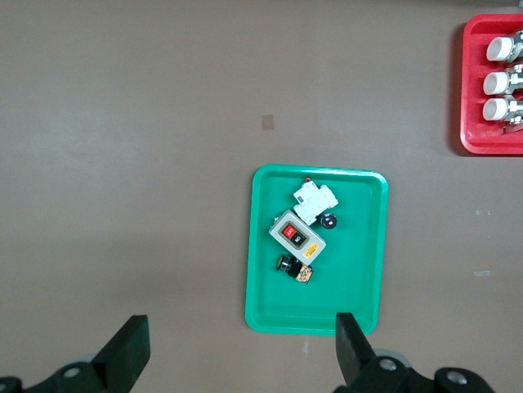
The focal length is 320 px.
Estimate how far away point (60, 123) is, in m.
0.624
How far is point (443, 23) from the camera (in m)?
0.620
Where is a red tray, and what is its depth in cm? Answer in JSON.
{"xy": [484, 137], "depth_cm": 63.1}
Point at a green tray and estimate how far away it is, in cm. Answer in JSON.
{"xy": [282, 304], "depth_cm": 64.7}
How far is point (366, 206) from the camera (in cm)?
63.6
